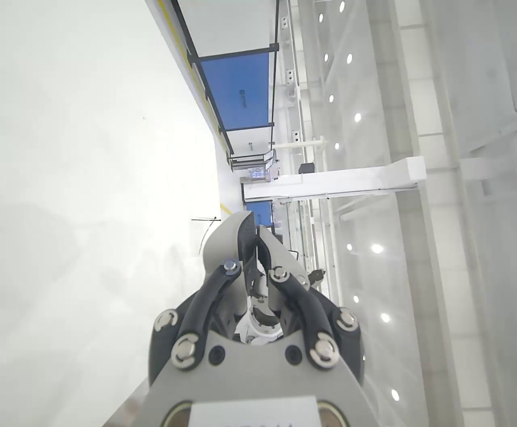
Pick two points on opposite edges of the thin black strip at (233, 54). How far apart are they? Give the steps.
Physical size ≈ 83.7 cm
Edge pixels: (198, 61), (278, 46)
Apparent size = √((278 − 198)² + (61 − 46)²) = 81 px
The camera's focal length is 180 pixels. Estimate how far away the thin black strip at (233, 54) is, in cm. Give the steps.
Depth = focal length × physical size ÷ apparent size = 180 × 83.7 ÷ 81 = 186.0 cm
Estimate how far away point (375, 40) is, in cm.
342.6
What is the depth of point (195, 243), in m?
0.433
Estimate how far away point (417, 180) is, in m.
2.768
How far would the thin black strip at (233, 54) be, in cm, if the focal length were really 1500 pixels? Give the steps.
Depth = focal length × physical size ÷ apparent size = 1500 × 83.7 ÷ 81 = 1550.0 cm
